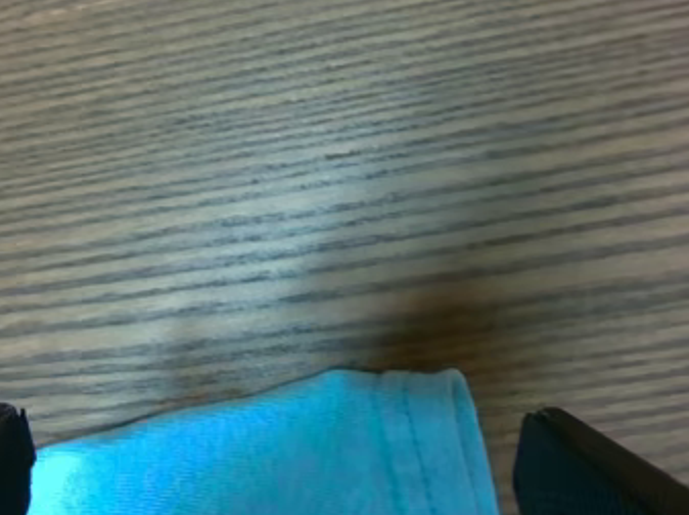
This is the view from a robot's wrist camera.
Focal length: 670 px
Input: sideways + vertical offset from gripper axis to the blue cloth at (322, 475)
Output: right: 1.0 centimetres, down: 3.8 centimetres
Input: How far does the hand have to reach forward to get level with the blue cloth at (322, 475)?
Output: about 3.0 centimetres
